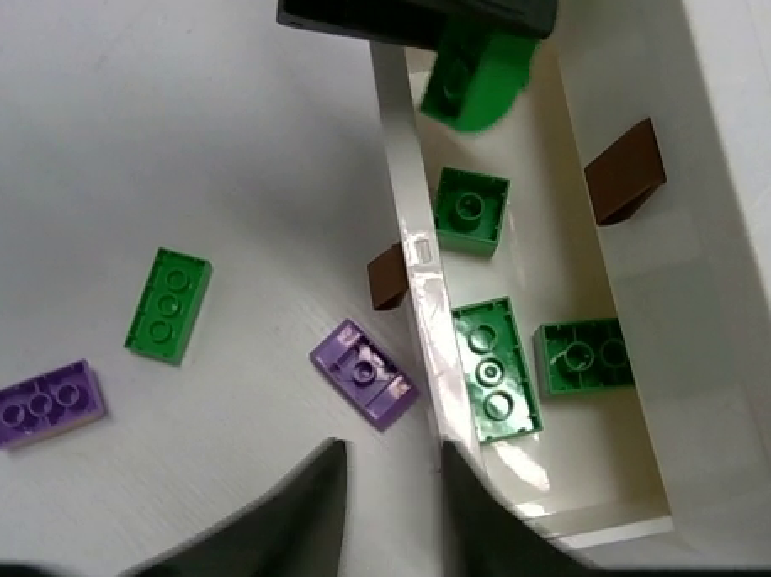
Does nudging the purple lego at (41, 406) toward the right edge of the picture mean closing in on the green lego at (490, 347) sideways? Yes.
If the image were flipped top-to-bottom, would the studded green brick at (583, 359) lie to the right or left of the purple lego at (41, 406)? Right.
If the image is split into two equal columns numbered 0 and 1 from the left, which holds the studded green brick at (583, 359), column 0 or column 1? Column 1.
